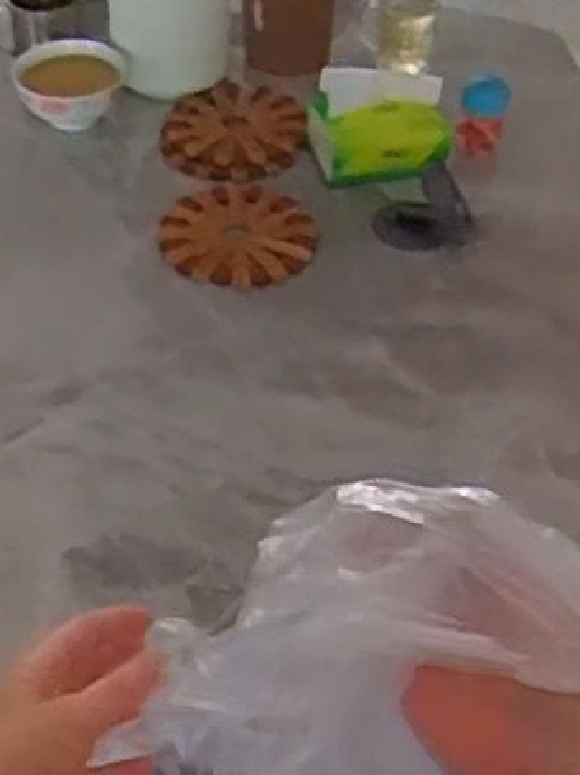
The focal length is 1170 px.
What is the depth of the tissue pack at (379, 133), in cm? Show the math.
Endpoints: (307, 127), (451, 127)
Real size ≈ 15.3 cm
Size in the image = 451 - 307 = 144 px
Depth = focal length * real size / size in the image = 1170 * 15.3 / 144 = 124.3 cm
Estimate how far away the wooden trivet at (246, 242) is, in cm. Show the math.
Endpoints: (156, 236), (318, 236)
Real size ≈ 16.3 cm
Size in the image = 318 - 156 = 162 px
Depth = focal length * real size / size in the image = 1170 * 16.3 / 162 = 117.7 cm
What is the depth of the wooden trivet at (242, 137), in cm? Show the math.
Endpoints: (160, 131), (306, 131)
Real size ≈ 16.4 cm
Size in the image = 306 - 160 = 146 px
Depth = focal length * real size / size in the image = 1170 * 16.4 / 146 = 131.4 cm
